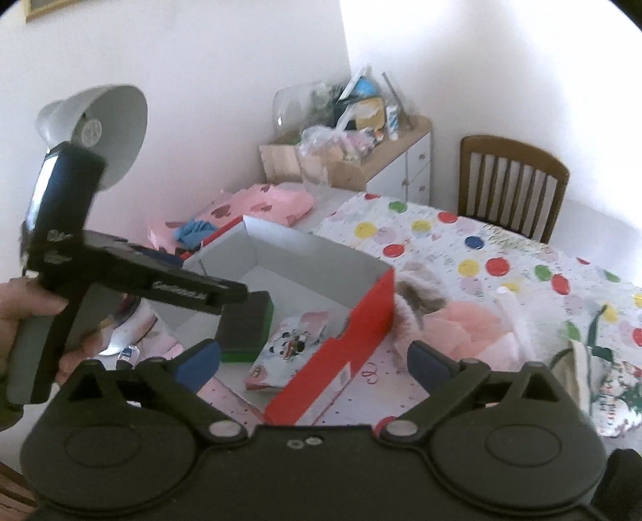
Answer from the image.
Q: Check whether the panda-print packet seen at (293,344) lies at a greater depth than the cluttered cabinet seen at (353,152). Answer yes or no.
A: No.
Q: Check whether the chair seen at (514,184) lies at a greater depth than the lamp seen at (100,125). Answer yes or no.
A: Yes.
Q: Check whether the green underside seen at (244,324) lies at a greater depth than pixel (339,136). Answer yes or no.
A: No.
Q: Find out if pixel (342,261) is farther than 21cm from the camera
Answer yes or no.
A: Yes.
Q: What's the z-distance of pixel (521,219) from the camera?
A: It's 94.7cm away.
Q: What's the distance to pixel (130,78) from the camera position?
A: 45.3cm.
